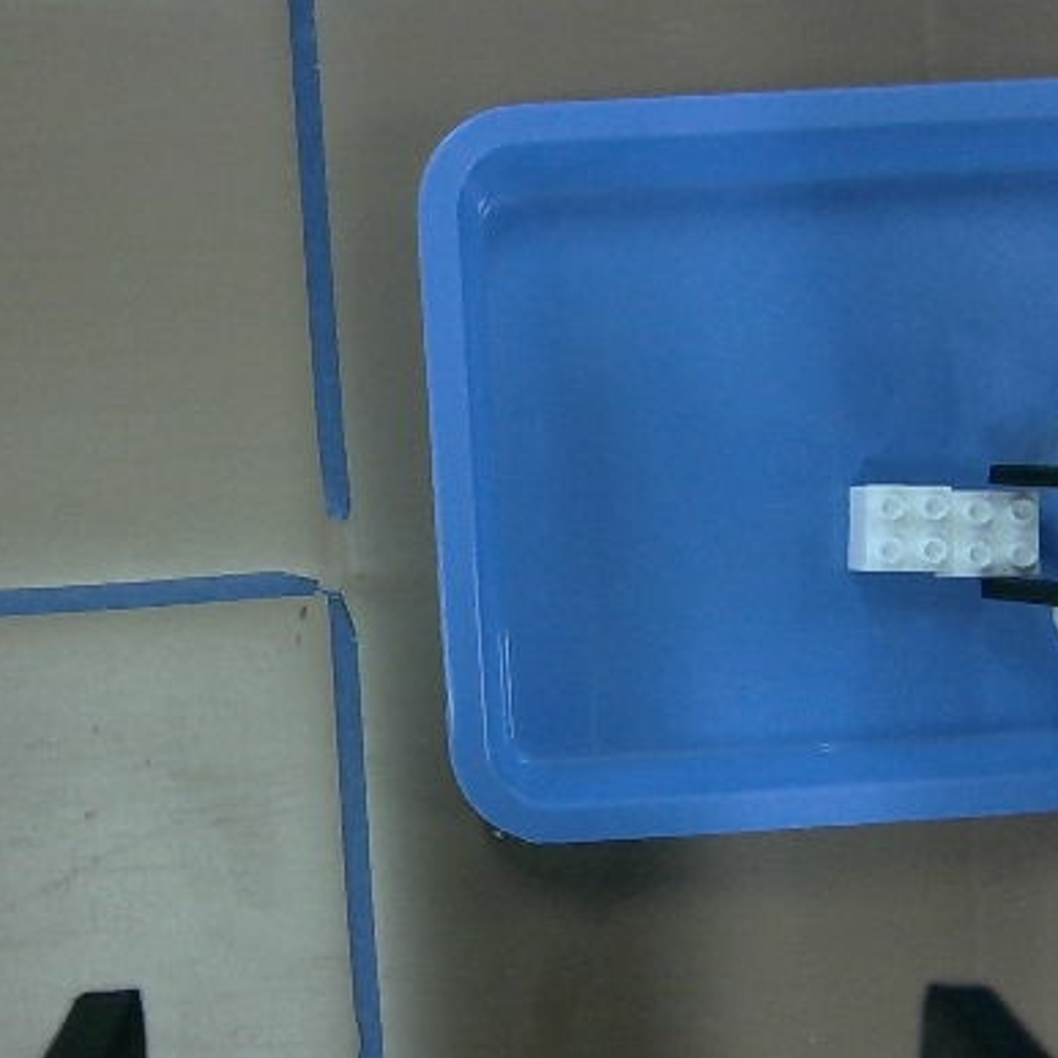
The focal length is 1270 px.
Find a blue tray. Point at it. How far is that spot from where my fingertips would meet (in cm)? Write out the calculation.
Where the fingertips would meet: at (540, 1001), depth ≈ 16.0 cm
Blue tray: at (717, 310), depth ≈ 49.1 cm
Ahead = object depth - fingertip depth = 49.1 - 16.0 = 33.1 cm
Right of the fingertips ≈ 9.4 cm
Down from the fingertips ≈ -14.9 cm
Total distance = √(ahead² + right² + down²) = √(33.1² + 9.4² + (-14.9)²) = 37.5 cm
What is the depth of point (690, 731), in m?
0.491
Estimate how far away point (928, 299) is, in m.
0.492
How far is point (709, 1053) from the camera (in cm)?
49.4
